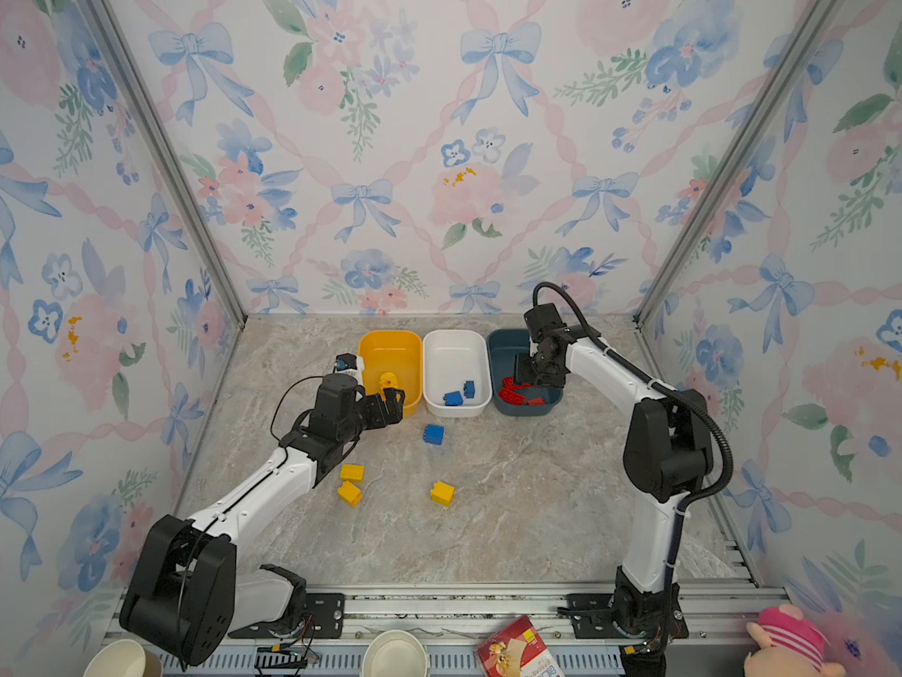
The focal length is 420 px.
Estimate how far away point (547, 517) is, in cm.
87.3
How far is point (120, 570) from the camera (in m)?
0.771
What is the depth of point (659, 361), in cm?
118.6
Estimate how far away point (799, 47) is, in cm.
72.8
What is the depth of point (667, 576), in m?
0.635
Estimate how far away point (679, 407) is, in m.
0.577
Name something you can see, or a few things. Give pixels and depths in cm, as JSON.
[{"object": "white plastic bin", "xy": [456, 365], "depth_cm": 112.4}, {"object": "aluminium rail frame", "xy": [449, 618], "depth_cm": 76.8}, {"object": "paper cup", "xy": [119, 655], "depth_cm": 64.7}, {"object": "pink plush toy", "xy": [790, 643], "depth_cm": 67.5}, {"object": "white paper cup", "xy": [399, 653], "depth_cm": 72.7}, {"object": "red snack box", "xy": [520, 649], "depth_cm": 69.3}]
